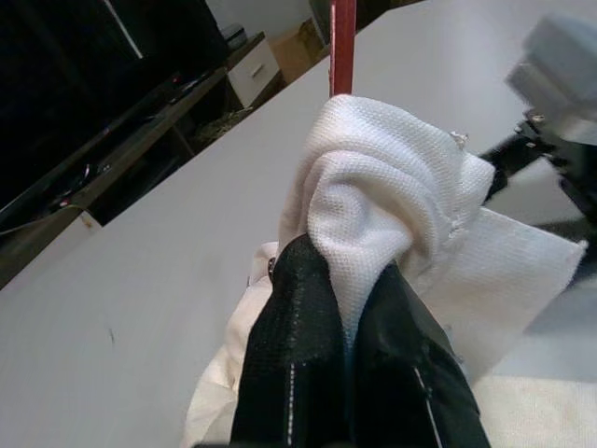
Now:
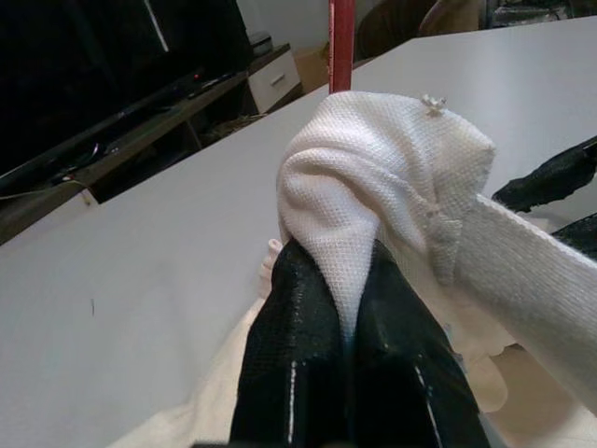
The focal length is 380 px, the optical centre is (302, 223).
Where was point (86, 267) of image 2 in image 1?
[97, 293]
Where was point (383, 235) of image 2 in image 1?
moved
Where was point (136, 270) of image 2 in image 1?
[147, 290]
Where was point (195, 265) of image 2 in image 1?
[204, 277]
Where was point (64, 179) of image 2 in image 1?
[62, 205]
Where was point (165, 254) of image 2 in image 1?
[173, 270]
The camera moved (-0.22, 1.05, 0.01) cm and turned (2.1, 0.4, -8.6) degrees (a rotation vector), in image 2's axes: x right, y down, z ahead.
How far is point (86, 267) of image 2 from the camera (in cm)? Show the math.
Match in image 1: (97, 293)
Lens distortion: small
With the camera's turn undone = (97, 293) rotated by (-2.1, -0.4, 8.6) degrees = (83, 276)
Shift in y = 276 - 267 = 9 px, too small to triangulate
Depth by eye ≈ 42.6 cm
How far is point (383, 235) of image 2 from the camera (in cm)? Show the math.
Match in image 1: it moved, so can't triangulate
Depth by eye ≈ 8.3 cm
